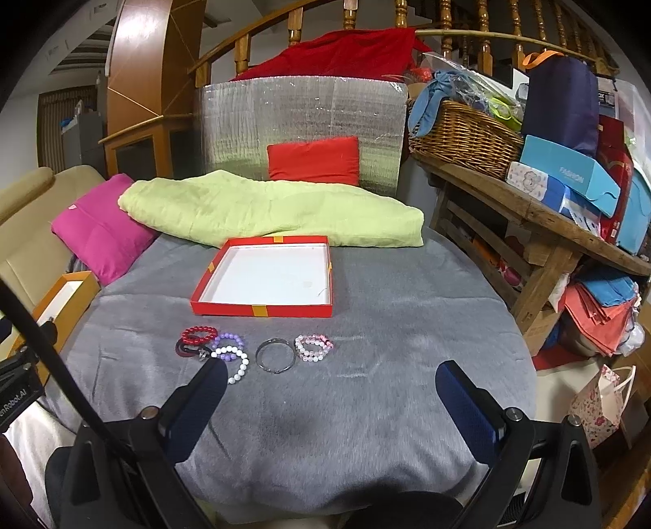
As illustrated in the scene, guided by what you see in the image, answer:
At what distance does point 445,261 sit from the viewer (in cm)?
61.5

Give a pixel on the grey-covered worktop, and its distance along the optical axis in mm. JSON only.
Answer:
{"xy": [407, 325], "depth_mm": 428}

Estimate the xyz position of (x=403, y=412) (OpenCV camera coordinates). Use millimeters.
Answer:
(99, 171, 298)

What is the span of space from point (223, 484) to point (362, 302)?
0.386 meters

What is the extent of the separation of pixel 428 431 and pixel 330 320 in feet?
0.797

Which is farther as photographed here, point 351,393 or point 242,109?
point 242,109

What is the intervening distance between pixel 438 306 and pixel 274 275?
0.348 meters

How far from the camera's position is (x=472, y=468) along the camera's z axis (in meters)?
0.228

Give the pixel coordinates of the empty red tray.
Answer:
[228,299]

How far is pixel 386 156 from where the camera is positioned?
3.327 feet

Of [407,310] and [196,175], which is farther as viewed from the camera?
[196,175]

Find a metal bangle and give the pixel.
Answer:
[276, 355]

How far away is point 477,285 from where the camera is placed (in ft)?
1.779

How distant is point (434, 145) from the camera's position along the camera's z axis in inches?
26.82

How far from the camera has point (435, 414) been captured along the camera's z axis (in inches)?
11.53

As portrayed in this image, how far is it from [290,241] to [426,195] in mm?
871

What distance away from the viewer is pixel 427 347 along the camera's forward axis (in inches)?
15.27

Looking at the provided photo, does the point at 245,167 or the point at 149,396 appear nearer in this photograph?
the point at 149,396

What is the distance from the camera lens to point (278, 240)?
622mm

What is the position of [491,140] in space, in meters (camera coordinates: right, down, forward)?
(0.509, -0.459, 0.563)
